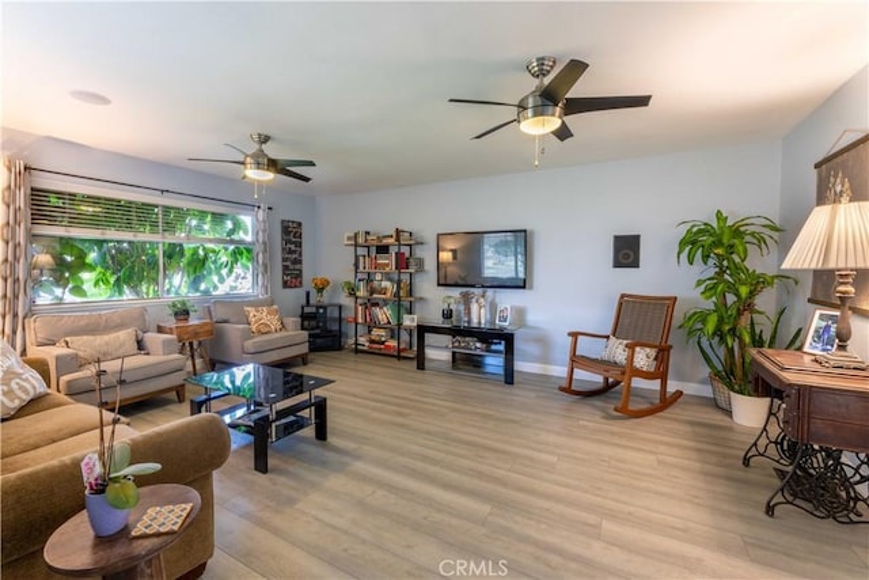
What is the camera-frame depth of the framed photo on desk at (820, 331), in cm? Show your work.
Edges: (820, 308), (820, 354)
True size across the view ≈ 27.7 cm
Size in the image = 354 - 308 = 46 px
Focal length ≈ 380 px
Distance = focal length × true size / size in the image = 380 × 27.7 / 46 = 228.8 cm
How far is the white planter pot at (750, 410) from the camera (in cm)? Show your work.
Edges: (730, 410), (769, 410)
True size across the view ≈ 30.8 cm
Size in the image = 769 - 730 = 39 px
Distance = focal length × true size / size in the image = 380 × 30.8 / 39 = 300.1 cm
